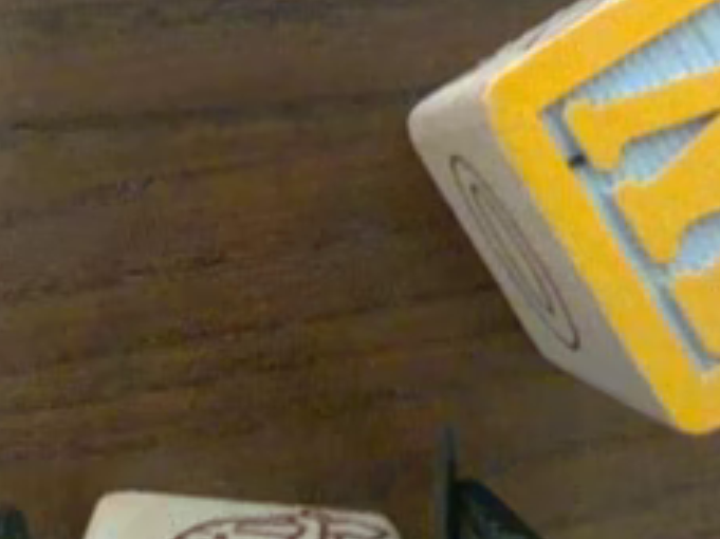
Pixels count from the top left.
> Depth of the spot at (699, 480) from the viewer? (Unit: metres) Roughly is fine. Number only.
0.11
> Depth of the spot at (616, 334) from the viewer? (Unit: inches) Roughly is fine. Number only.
3
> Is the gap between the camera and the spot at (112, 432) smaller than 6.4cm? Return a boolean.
False
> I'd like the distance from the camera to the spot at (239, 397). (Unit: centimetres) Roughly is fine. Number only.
10
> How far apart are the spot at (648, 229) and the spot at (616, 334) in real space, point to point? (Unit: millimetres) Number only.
8
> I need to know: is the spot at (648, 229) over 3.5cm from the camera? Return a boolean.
True
